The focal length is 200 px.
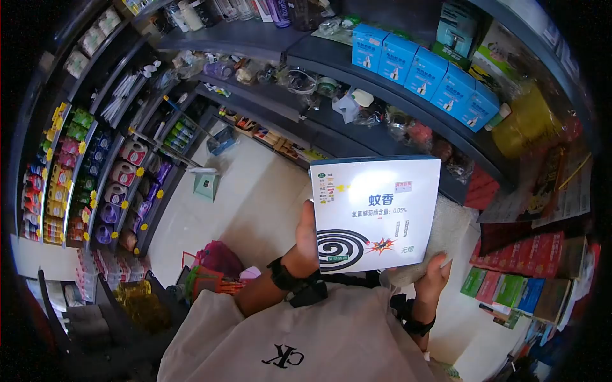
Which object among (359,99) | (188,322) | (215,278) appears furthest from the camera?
(215,278)

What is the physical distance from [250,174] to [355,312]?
153.7 cm

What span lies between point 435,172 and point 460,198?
0.606 meters

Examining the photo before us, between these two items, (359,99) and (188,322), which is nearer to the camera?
(188,322)

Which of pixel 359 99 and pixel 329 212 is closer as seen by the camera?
pixel 329 212

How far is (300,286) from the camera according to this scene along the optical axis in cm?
29.9

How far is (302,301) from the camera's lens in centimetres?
29.8

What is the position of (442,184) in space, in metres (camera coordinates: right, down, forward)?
(0.465, -0.041, 0.560)

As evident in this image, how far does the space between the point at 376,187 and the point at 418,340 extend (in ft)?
1.001

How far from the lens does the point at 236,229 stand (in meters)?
1.792

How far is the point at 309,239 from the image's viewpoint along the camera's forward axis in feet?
0.796

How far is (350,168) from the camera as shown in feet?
0.631

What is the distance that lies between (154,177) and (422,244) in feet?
6.863

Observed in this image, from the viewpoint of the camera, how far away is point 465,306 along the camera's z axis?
1.049m

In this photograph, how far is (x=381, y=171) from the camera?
0.191m

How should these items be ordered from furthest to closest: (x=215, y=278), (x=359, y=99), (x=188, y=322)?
1. (x=215, y=278)
2. (x=359, y=99)
3. (x=188, y=322)

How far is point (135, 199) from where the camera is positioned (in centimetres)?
141.6

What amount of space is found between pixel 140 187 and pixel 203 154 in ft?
2.550

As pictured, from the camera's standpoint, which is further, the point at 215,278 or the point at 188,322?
the point at 215,278

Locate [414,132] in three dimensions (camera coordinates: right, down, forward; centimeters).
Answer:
(32.7, -19.4, 51.4)

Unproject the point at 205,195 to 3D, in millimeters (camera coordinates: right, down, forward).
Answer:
(-951, -7, 1669)

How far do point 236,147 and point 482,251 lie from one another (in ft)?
8.099

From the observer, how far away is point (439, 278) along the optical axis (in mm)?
210
